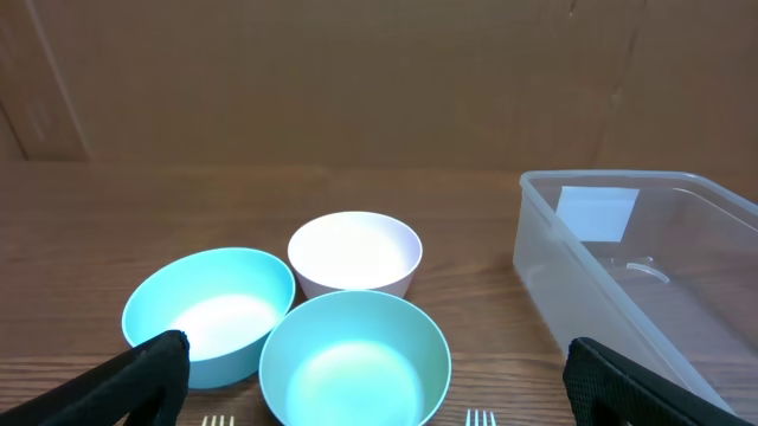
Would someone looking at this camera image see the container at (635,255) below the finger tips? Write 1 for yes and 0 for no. 0
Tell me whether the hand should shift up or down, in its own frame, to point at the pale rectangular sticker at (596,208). down
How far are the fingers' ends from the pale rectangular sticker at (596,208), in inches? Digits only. 14.4
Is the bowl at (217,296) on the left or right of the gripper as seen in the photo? left
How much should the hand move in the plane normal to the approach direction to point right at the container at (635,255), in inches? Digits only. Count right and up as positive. [10.9, -5.9]
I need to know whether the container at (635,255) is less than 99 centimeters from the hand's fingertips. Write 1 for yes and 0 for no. 1
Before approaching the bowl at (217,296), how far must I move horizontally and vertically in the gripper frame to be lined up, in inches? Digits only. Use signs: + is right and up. [-5.6, -5.5]
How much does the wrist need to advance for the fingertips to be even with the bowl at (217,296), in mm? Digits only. 197
